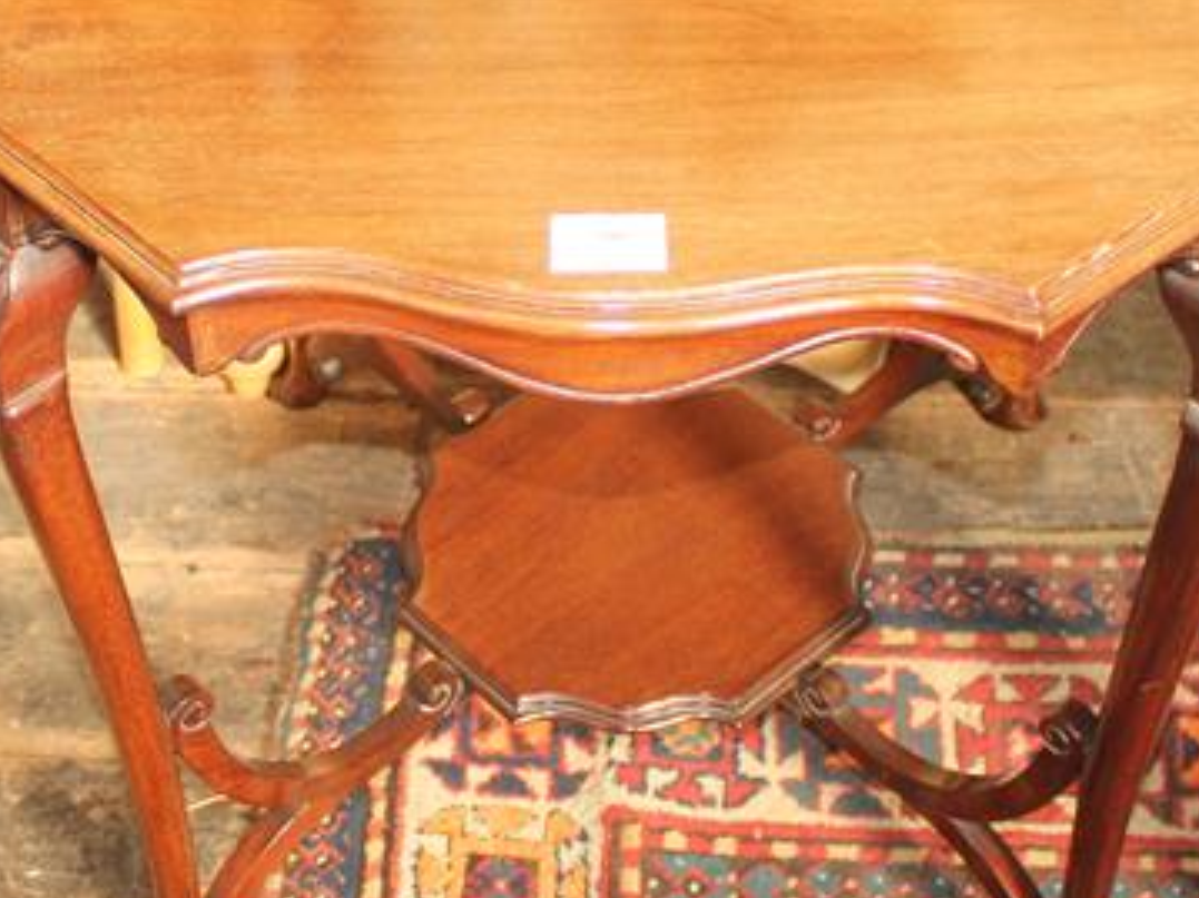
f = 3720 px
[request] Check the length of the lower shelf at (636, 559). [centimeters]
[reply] 25.4
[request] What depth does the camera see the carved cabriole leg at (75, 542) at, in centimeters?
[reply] 175.9
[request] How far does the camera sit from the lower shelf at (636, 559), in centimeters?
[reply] 206.5
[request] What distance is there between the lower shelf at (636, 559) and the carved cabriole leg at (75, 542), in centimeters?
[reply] 40.7
